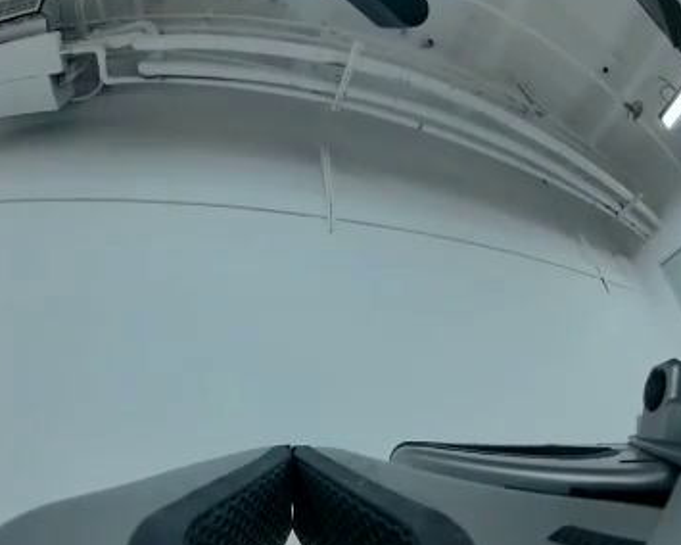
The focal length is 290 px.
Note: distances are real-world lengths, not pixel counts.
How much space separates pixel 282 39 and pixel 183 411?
1.88 meters

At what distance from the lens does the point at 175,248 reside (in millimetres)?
1025

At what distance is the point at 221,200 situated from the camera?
4.054 ft

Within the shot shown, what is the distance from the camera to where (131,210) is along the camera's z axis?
3.452 feet

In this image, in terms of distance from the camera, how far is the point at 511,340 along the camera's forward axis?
1342 millimetres

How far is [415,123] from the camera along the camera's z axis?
1.87 m

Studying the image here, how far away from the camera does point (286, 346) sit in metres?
0.96

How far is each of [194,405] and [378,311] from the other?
770 millimetres

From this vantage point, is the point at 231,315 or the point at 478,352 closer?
the point at 231,315

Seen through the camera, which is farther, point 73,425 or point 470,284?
point 470,284

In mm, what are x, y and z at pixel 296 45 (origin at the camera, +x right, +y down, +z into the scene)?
(-202, -1287, 1417)

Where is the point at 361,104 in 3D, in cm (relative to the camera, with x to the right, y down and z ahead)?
(15.6, -106.8, 175.1)

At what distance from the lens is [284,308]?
1.04m

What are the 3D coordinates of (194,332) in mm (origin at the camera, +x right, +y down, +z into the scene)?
(-485, 199, 872)

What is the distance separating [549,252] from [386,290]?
1.50 meters

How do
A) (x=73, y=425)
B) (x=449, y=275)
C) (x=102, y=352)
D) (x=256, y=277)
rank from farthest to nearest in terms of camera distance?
1. (x=449, y=275)
2. (x=256, y=277)
3. (x=102, y=352)
4. (x=73, y=425)

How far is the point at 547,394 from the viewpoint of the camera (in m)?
1.24

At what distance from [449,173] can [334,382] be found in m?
1.70

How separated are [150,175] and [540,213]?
272.6 cm

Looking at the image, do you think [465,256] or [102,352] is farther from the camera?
[465,256]

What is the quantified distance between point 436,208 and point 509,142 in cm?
97.1

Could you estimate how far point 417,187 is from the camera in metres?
1.77

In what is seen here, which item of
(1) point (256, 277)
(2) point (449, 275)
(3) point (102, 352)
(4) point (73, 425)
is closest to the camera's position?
(4) point (73, 425)
